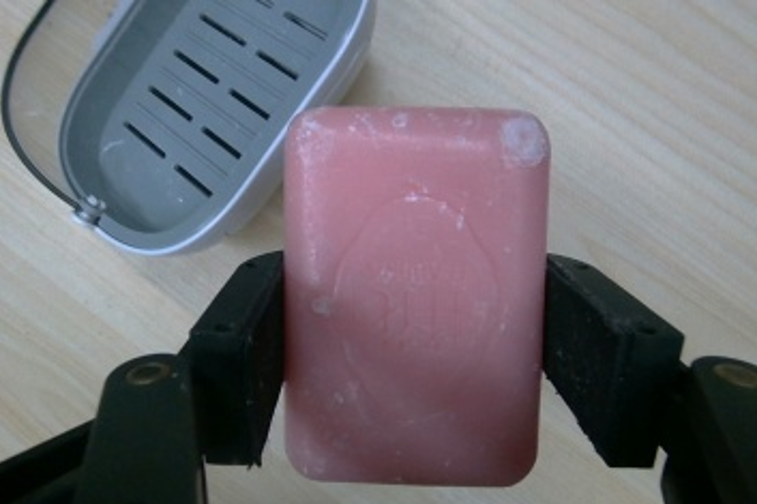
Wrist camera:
Question: In terms of the image's left and right, which way does the slotted grey plastic soap dish at pixel [157, 89] go to reach the pink soap bar?
Answer: right

Question: Measured from the pink soap bar, is the slotted grey plastic soap dish at pixel [157, 89] up or down in the camera frame?
Answer: up

Question: Would a 2.3 cm gap between the fingers be too small for the pink soap bar? Yes or no?
Answer: yes

Question: What is the depth of the slotted grey plastic soap dish at pixel [157, 89] relative to the pink soap bar, as seen from the camera: closer or farther?
Answer: farther

